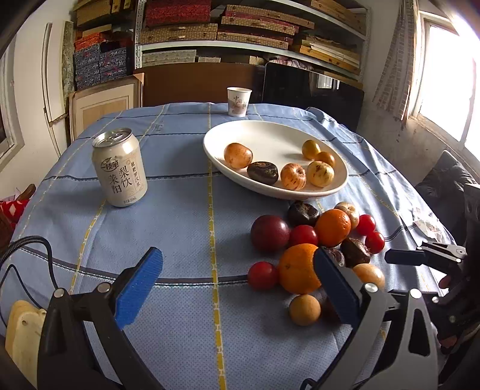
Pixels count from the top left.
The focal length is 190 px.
**Locate the white plate with one point.**
(270, 192)

**Is a paper cup in the frame? True or false?**
true

**Point to an orange, then give the depth in inches.**
(297, 270), 5.4 in

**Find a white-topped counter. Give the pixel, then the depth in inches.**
not found

